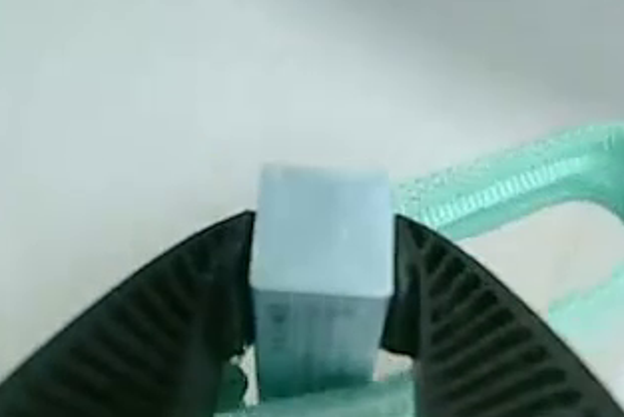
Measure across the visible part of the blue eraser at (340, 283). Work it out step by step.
Actual size ≈ 1.9 cm
Opposite edges: (250, 283), (393, 283)
Apparent size = 393 − 250 = 143 px
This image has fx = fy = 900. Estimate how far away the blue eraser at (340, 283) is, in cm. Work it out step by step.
Depth = focal length × actual size / apparent size = 900 × 1.9 / 143 = 12.0 cm
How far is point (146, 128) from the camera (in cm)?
44.4
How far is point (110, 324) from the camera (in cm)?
10.5
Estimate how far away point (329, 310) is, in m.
0.122
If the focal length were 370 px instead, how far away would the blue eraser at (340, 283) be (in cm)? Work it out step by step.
Depth = focal length × actual size / apparent size = 370 × 1.9 / 143 = 4.9 cm
